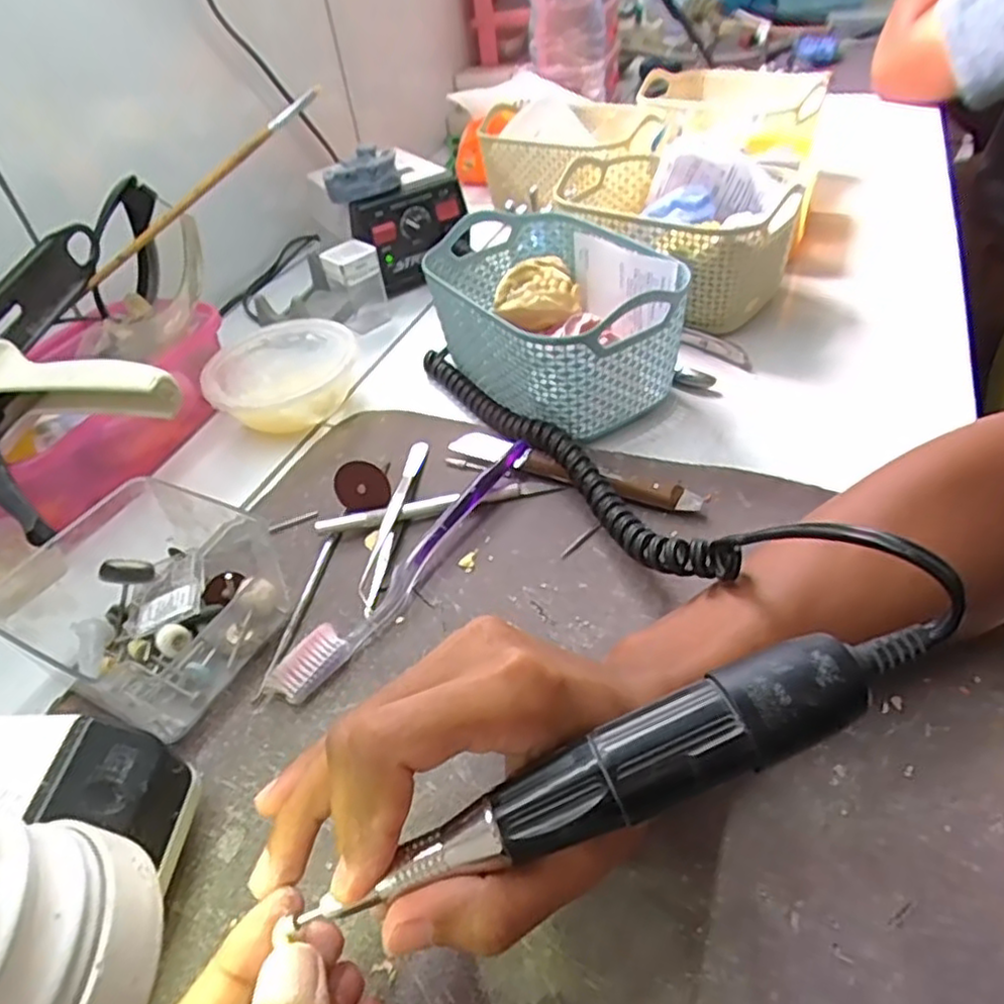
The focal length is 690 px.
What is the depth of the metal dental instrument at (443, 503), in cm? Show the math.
Opposite edges: (316, 533), (561, 486)
True span parallel to the image plane ≈ 14.1 cm
Apparent span = √((561 − 316)² + (533 − 486)²) = 249 px
Depth = focal length × true span / apparent span = 690 × 14.1 / 249 = 39.1 cm
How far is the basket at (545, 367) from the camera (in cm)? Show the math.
Opposite edges: (423, 276), (691, 276)
True span parallel to the image plane ≈ 17.7 cm
Apparent span = 691 − 423 = 268 px
Depth = focal length × true span / apparent span = 690 × 17.7 / 268 = 45.6 cm
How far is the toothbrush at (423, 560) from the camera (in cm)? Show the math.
Opposite edges: (268, 693), (529, 451)
True span parallel to the image plane ≈ 18.4 cm
Apparent span = √((529 − 268)² + (693 − 451)²) = 356 px
Depth = focal length × true span / apparent span = 690 × 18.4 / 356 = 35.7 cm
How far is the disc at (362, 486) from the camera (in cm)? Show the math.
Opposite edges: (333, 486), (391, 486)
True span parallel to the image plane ≈ 3.3 cm
Apparent span = 391 − 333 = 58 px
Depth = focal length × true span / apparent span = 690 × 3.3 / 58 = 39.3 cm
